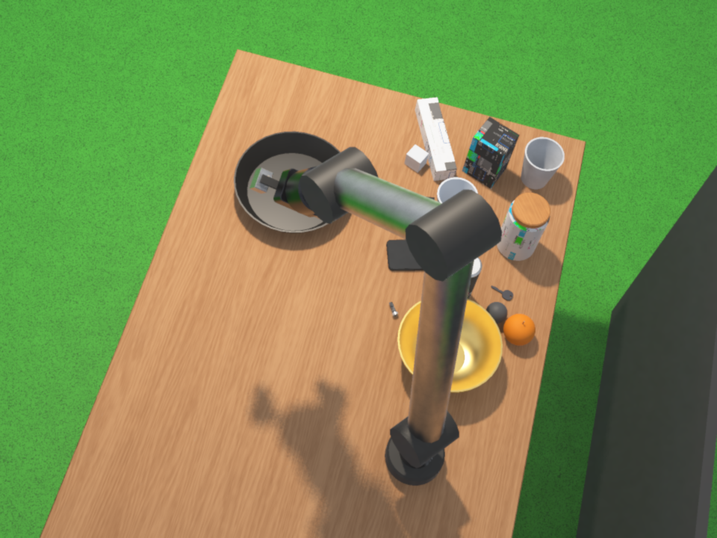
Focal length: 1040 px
<question>For this image, determine the depth of the box @ [490, 152]. I need it in metres.</question>
<answer>2.08</answer>
<question>For this image, determine the depth of pixel [246, 179]. I need it in metres.</question>
<answer>2.12</answer>
<question>For this image, determine the depth of the block @ [416, 158]. I need it in metres.</question>
<answer>2.15</answer>
<question>For this image, determine the depth of the cup @ [542, 159]. I need it in metres.</question>
<answer>2.19</answer>
<question>For this image, determine the depth of pixel [64, 336]. I need it in metres.</question>
<answer>2.71</answer>
<question>For this image, determine the depth of pixel [193, 81]. I need it in metres.</question>
<answer>3.12</answer>
